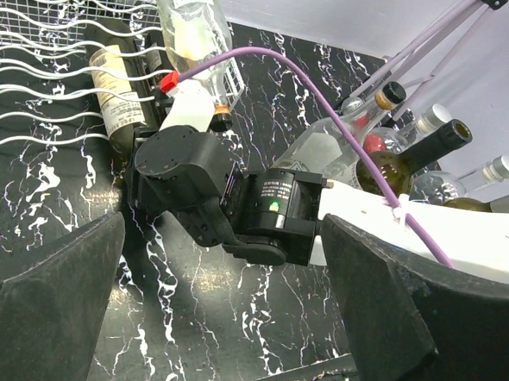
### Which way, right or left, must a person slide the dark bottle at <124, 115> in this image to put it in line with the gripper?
right

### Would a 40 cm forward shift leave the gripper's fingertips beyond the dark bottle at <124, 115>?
yes

